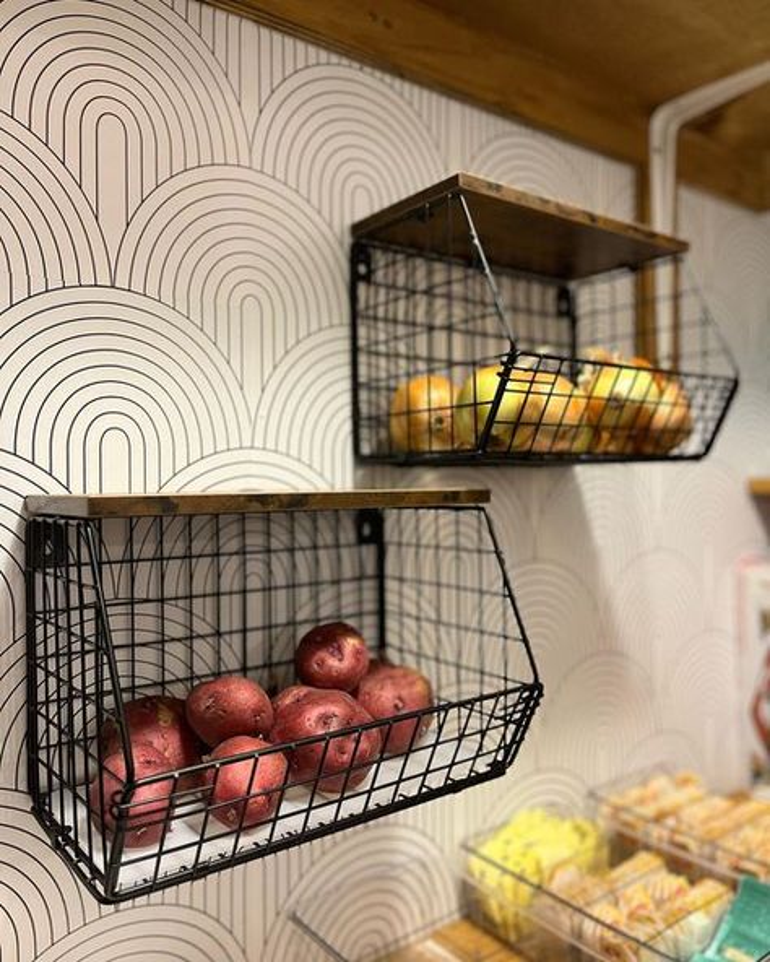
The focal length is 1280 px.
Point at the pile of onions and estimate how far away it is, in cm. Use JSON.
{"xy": [546, 410], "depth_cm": 114.0}
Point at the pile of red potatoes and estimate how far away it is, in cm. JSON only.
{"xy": [259, 728], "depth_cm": 101.4}
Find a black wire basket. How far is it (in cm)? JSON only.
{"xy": [250, 623], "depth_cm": 114.2}
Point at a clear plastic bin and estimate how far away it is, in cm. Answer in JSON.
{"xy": [588, 915], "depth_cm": 114.9}
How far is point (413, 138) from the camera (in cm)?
127.0
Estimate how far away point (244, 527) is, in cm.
114.0
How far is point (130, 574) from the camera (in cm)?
107.3
